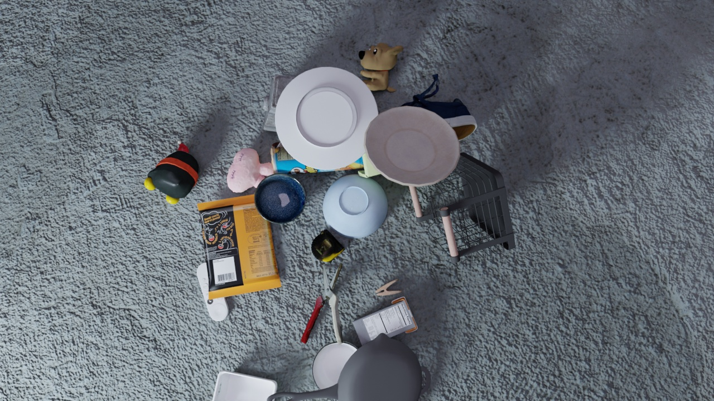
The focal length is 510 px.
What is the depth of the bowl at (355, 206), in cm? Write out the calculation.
Endpoints: (322, 206), (388, 206)
Actual size ≈ 14.6 cm
Apparent size = 388 − 322 = 66 px
Depth = focal length × actual size ÷ apparent size = 510 × 14.6 ÷ 66 = 112.8 cm
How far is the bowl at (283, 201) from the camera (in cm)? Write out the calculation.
Endpoints: (254, 198), (305, 198)
Actual size ≈ 11.5 cm
Apparent size = 305 − 254 = 51 px
Depth = focal length × actual size ÷ apparent size = 510 × 11.5 ÷ 51 = 115.0 cm
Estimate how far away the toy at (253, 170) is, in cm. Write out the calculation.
Endpoints: (232, 192), (270, 162)
Actual size ≈ 11.0 cm
Apparent size = √((270 − 232)² + (192 − 162)²) = 48 px
Depth = focal length × actual size ÷ apparent size = 510 × 11.0 ÷ 48 = 116.9 cm
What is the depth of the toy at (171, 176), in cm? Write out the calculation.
Endpoints: (146, 188), (187, 147)
Actual size ≈ 13.4 cm
Apparent size = √((187 − 146)² + (188 − 147)²) = 58 px
Depth = focal length × actual size ÷ apparent size = 510 × 13.4 ÷ 58 = 117.8 cm
